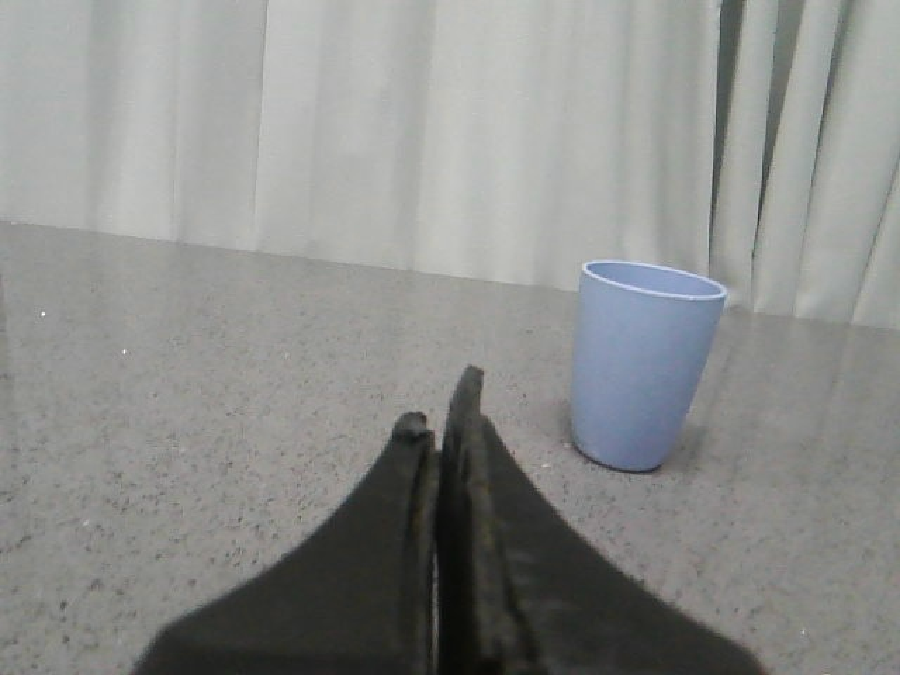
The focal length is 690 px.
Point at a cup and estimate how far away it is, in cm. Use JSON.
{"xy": [648, 317], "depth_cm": 35.2}
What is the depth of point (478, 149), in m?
0.756
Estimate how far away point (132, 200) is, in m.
0.769
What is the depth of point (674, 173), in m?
0.762
